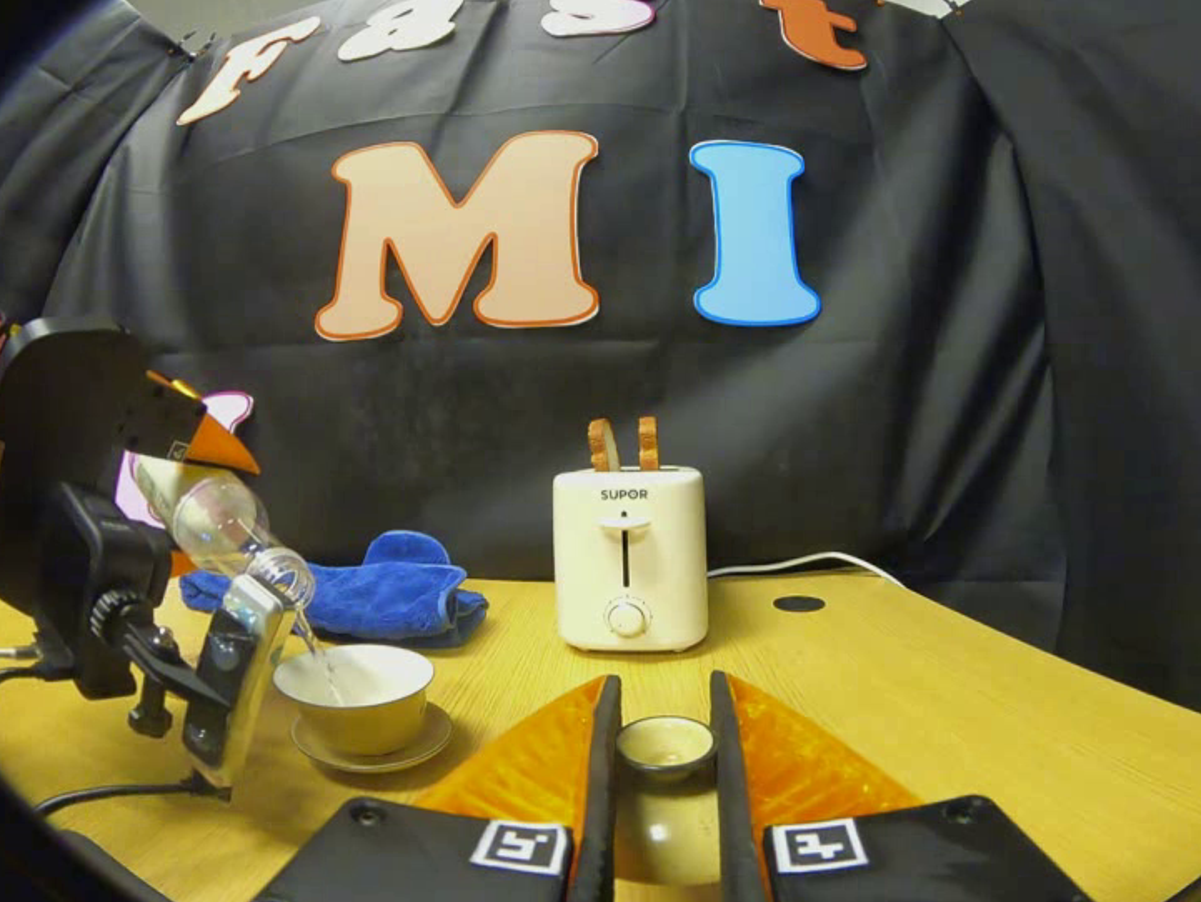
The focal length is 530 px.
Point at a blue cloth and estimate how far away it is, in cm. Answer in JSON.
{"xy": [393, 601], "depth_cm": 41.4}
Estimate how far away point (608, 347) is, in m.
0.650
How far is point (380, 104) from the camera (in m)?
0.571
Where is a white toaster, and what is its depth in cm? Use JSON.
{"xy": [630, 514], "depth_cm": 40.9}
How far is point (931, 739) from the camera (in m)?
0.231
